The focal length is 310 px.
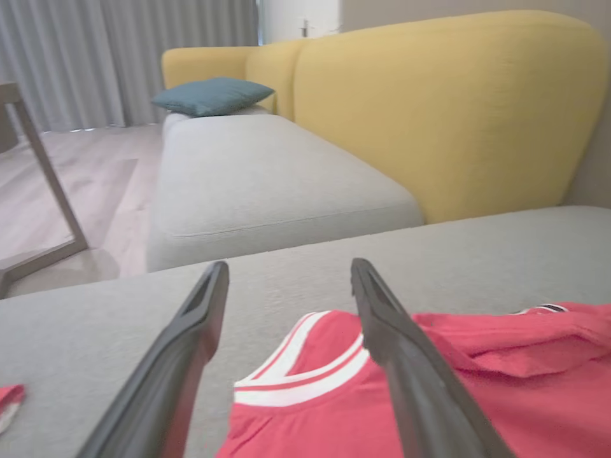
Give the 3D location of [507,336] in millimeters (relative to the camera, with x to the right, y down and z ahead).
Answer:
(134, 72, 207)

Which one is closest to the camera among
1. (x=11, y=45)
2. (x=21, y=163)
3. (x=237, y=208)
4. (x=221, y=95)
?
(x=237, y=208)

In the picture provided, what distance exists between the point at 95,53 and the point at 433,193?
11.763ft

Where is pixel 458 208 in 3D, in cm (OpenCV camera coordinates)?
(31.9, -4.3, 66.6)

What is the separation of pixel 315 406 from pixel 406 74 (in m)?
0.76

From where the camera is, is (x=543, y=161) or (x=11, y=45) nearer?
(x=543, y=161)

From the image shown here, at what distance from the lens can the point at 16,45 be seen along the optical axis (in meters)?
2.67

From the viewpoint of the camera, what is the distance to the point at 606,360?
21.0 cm

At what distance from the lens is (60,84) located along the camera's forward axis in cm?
291.4

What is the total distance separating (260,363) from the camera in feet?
0.80

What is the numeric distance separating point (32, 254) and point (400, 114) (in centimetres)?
129.9

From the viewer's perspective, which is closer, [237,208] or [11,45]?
[237,208]

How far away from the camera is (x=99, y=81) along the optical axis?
118.69 inches

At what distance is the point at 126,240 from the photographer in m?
1.17

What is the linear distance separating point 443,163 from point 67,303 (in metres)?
0.68

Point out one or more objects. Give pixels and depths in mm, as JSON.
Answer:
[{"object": "garment", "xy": [517, 395], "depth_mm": 191}]

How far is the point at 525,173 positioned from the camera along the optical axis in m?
0.63

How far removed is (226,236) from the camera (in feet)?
1.79
